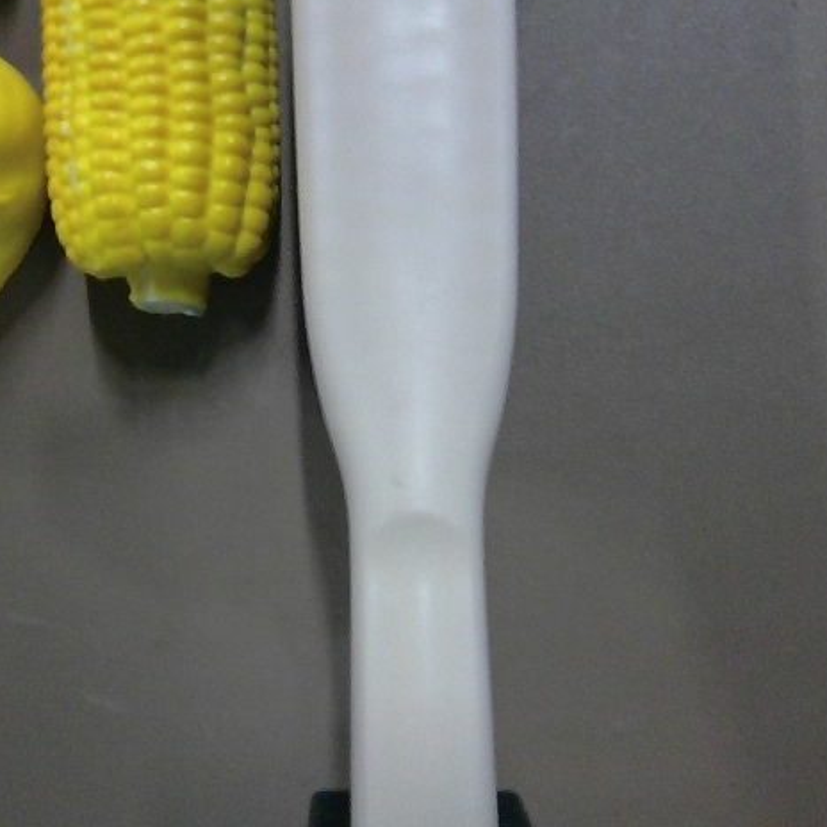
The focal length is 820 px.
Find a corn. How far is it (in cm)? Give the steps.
Location: (159, 59)
Endpoints: (47, 144), (278, 138)
Size in the image = √((278 − 47)² + (144 − 138)²) = 231 px
Physical size ≈ 4.9 cm
Distance from the camera = focal length × physical size / size in the image = 820 × 4.9 / 231 = 17.4 cm
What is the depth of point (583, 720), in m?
0.207
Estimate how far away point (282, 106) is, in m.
0.203
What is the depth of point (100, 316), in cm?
22.0
